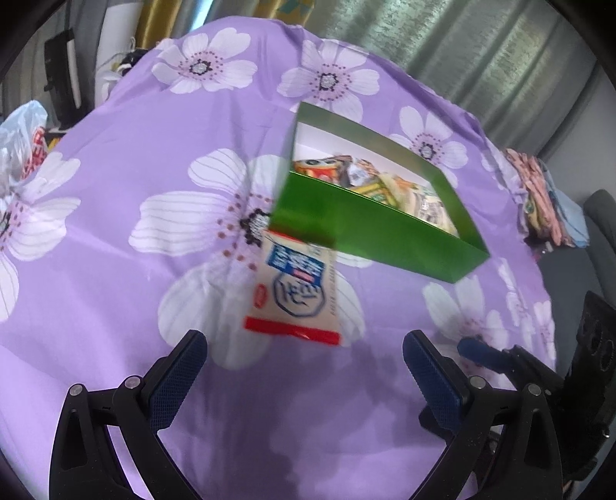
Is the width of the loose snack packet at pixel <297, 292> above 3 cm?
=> Yes
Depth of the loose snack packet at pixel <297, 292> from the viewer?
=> About 17.2 cm
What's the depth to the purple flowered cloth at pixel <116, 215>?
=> About 15.0 cm
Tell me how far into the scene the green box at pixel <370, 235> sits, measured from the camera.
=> About 21.0 cm
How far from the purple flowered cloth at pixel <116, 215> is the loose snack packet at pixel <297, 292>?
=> About 16.7 cm
